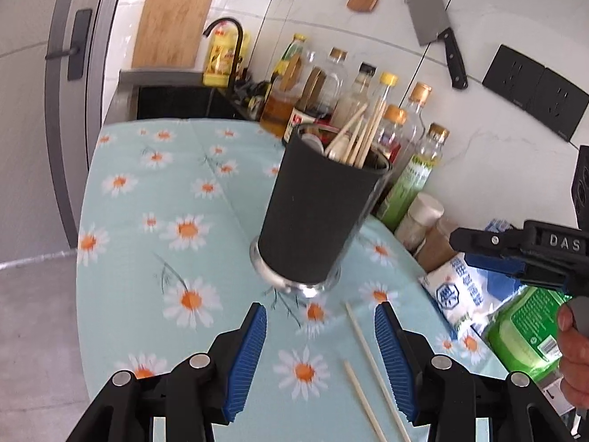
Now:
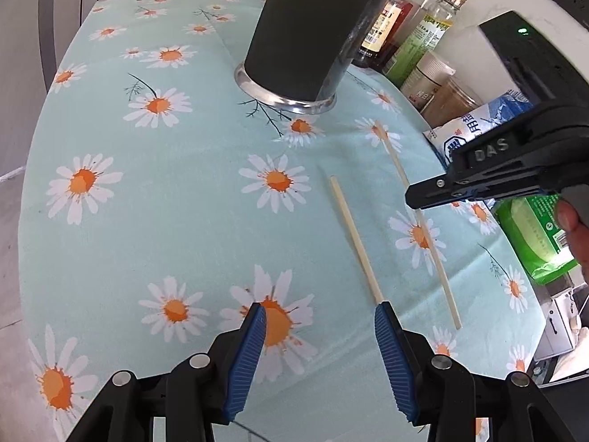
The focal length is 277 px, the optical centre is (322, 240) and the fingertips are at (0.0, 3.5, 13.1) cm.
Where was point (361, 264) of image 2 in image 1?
[373, 427]
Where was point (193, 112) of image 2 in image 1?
[223, 310]
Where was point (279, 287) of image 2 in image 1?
out of view
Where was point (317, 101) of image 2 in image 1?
[326, 282]
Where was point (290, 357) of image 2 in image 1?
out of view
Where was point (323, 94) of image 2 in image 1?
[330, 275]
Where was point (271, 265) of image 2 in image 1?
[309, 440]
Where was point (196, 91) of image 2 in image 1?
[221, 283]
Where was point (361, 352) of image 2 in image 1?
out of view
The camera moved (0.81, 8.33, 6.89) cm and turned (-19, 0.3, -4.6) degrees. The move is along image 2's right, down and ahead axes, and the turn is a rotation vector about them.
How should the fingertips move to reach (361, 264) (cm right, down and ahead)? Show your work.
Match in image 1: (373, 427)
Lens distortion: too large to triangulate
Estimated depth ≈ 19.7 cm
Right of the camera = (x − centre x) × depth ÷ focal length = (361 − 322) × 19.7 ÷ 277 = 2.8 cm
Down from the camera = (y − centre y) × depth ÷ focal length = (264 − 240) × 19.7 ÷ 277 = 1.7 cm
Offset = (right, down, depth) − fingertips = (2.8, 1.7, 19.7) − (0.0, 3.5, 13.1) = (2.8, -1.8, 6.6) cm
Between the fingers? no
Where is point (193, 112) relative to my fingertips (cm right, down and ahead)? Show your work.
Match in image 1: (223, 310)
Lens distortion: too large to triangulate
Estimated depth ≈ 20.2 cm
Right of the camera ≈ -11.2 cm
Down from the camera ≈ -11.1 cm
Offset = (right, down, depth) − fingertips = (-11.2, -11.1, 20.2) − (0.0, 3.5, 13.1) = (-11.2, -14.6, 7.1) cm
Between the fingers? no
